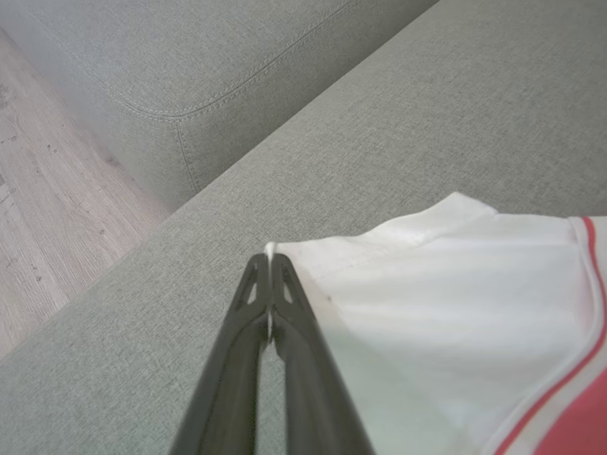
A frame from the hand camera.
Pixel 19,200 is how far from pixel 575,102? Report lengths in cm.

I get 100.5 centimeters.

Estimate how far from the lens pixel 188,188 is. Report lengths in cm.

That's 33.9 centimeters.

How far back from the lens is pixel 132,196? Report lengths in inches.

Estimated at 26.5 inches.

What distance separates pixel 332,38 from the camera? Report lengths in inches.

Around 13.4 inches.

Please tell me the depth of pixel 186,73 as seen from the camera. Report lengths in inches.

Around 11.9 inches.

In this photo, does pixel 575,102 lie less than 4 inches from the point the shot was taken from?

no

